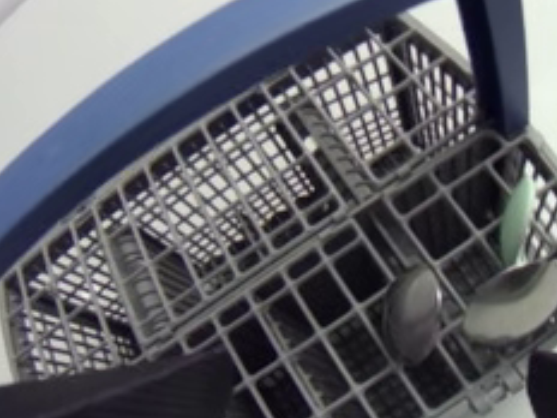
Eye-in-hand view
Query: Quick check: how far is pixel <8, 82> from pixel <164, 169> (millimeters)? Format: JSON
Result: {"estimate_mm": 363}
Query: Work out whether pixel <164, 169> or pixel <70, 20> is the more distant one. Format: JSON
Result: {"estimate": "pixel <70, 20>"}
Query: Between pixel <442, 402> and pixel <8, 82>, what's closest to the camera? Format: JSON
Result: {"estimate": "pixel <442, 402>"}
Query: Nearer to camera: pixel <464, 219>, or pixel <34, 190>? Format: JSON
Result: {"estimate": "pixel <34, 190>"}
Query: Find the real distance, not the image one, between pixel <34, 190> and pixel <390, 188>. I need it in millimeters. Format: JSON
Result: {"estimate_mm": 118}
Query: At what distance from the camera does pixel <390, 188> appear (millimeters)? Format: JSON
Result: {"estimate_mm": 180}
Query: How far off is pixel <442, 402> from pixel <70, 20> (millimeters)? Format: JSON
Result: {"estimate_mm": 486}
